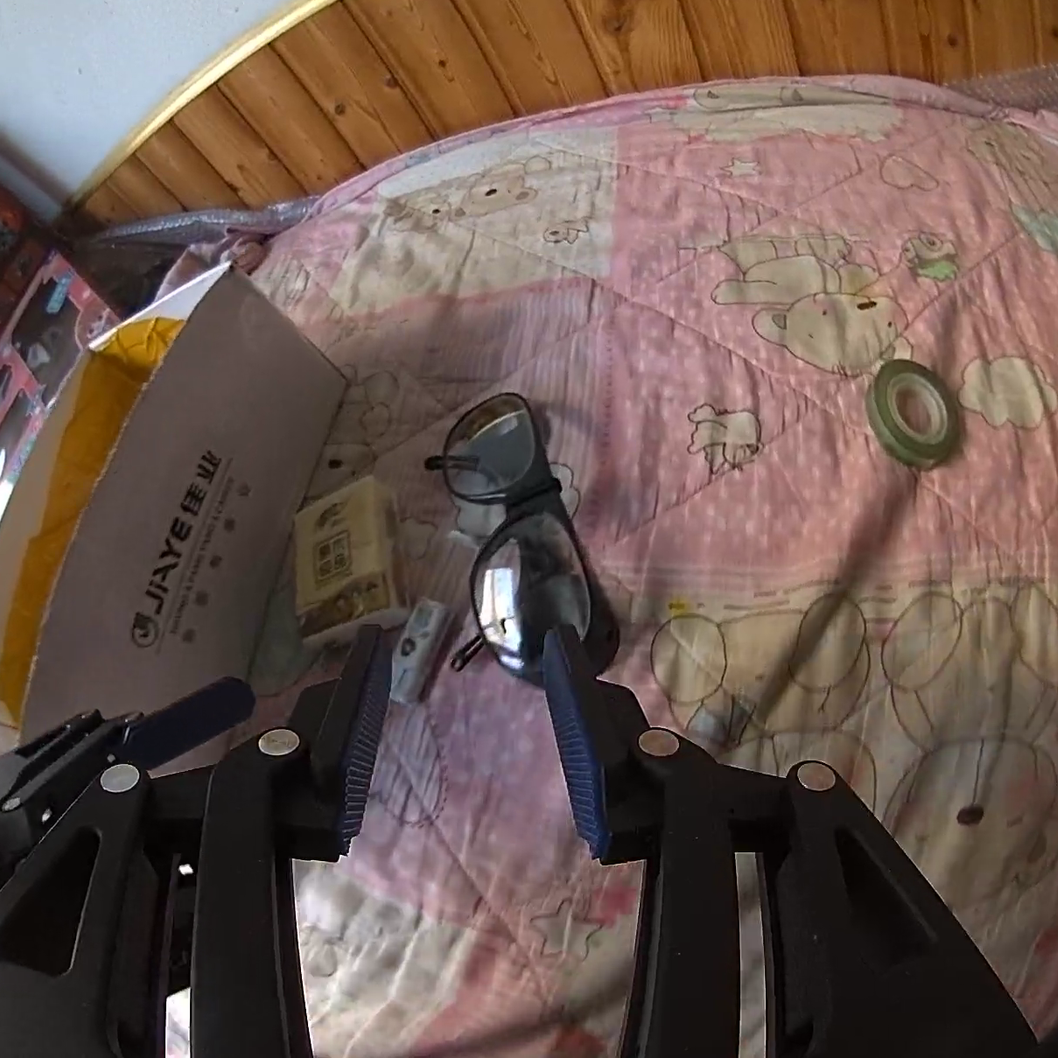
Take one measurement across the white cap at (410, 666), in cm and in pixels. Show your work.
Actual size ≈ 4.9 cm
Opposite edges: (397, 702), (436, 601)
Size in pixels = √((436 - 397)² + (702 - 601)²) = 108 px
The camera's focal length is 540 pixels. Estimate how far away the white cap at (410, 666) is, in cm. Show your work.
Distance from the camera = focal length × actual size / size in pixels = 540 × 4.9 / 108 = 24.5 cm
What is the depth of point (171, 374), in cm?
23.7
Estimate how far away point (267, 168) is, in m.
0.526
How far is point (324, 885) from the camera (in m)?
0.198
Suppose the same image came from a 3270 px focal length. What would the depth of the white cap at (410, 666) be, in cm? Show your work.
Distance from the camera = focal length × actual size / size in pixels = 3270 × 4.9 / 108 = 148.4 cm
